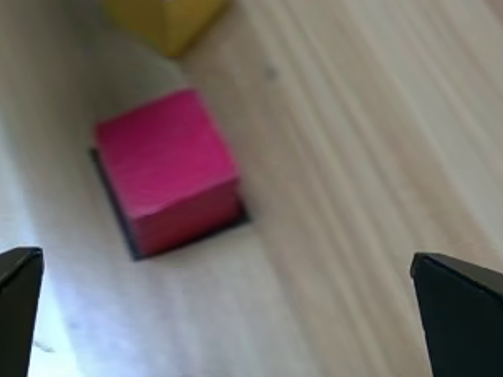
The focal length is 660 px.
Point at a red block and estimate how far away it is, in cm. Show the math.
Pixel: (169, 167)
Endpoints: (143, 107), (198, 234)
Apparent span = sqrt((198 - 143)^2 + (234 - 107)^2) = 138 px
True span ≈ 5.2 cm
Depth = focal length * true span / apparent span = 660 * 5.2 / 138 = 24.9 cm
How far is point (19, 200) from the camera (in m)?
0.27
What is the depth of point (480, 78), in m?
0.27
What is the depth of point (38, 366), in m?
0.24
